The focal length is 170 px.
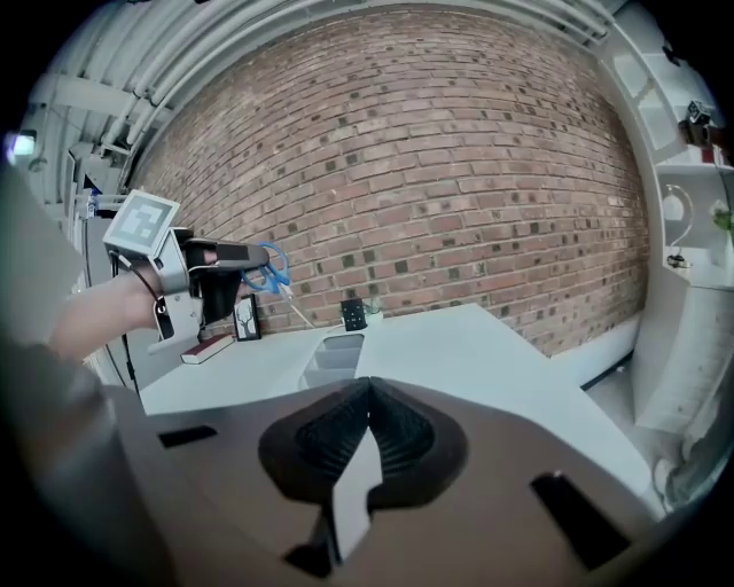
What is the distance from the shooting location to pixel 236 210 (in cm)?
62.4

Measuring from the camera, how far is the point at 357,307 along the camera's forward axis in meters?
0.321

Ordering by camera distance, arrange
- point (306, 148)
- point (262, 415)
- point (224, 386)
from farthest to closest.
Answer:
point (306, 148)
point (224, 386)
point (262, 415)

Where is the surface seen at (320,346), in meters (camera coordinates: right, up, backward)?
(-0.086, -0.095, -0.292)

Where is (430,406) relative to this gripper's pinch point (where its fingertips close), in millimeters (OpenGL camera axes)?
(35, 1, 38)

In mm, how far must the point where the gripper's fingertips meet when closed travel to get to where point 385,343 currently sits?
363

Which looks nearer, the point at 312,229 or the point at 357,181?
the point at 357,181

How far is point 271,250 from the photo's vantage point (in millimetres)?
644

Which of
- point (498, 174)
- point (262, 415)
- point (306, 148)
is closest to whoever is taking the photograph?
point (262, 415)

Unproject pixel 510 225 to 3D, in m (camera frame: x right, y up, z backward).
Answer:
(0.514, 0.248, -0.505)

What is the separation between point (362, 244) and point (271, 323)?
54.2 cm

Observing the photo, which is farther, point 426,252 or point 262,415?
point 426,252

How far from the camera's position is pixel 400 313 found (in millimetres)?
631

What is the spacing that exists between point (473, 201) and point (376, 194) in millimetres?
337

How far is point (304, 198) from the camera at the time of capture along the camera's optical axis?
22.84 inches

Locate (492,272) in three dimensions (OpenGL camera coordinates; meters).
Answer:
(0.448, 0.077, -0.553)

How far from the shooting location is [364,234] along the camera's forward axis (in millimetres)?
584

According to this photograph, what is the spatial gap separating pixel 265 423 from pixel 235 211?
0.909m

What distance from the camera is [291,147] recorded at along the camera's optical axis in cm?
53.7

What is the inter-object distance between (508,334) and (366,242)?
0.501 m

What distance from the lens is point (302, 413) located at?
0.201ft

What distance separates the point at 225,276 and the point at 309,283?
1.532 ft

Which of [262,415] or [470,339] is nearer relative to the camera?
[262,415]

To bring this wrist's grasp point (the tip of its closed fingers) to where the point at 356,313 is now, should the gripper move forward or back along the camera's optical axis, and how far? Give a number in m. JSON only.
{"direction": "forward", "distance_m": 0.215}

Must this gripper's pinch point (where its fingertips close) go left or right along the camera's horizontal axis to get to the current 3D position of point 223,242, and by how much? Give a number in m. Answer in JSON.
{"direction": "left", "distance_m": 0.164}

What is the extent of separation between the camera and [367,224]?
57.5 centimetres

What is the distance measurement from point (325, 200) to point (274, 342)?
575mm
